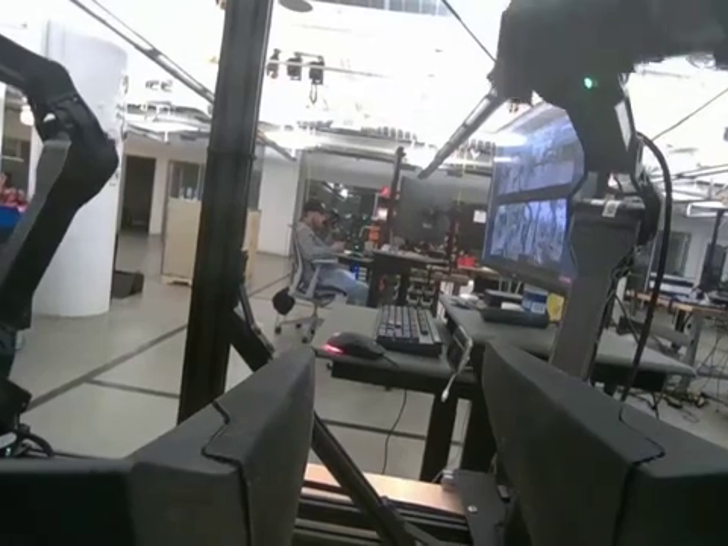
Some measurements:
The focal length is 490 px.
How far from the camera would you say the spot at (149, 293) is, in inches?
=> Roughly 205.6 in.
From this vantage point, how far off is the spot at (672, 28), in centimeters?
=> Roughly 25.0 cm.
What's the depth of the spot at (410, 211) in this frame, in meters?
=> Roughly 4.116 m.
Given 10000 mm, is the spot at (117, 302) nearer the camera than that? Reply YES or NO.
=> YES.
